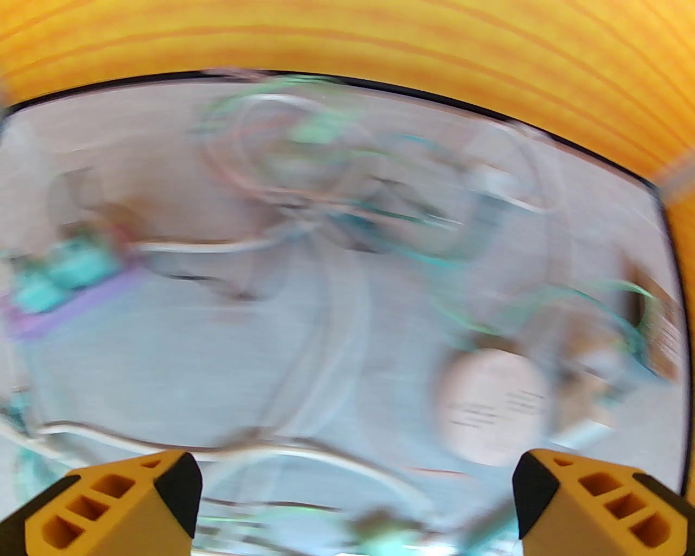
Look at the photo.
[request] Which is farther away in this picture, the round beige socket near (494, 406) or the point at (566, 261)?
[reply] The point at (566, 261).
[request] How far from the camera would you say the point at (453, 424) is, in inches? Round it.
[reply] 10 in.
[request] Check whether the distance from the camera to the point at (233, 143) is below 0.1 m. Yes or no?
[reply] No.
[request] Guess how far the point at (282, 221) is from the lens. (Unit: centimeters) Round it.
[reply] 31 cm.
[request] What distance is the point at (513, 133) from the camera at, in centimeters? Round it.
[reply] 41 cm.
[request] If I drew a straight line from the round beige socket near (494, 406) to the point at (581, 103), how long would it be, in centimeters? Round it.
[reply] 43 cm.
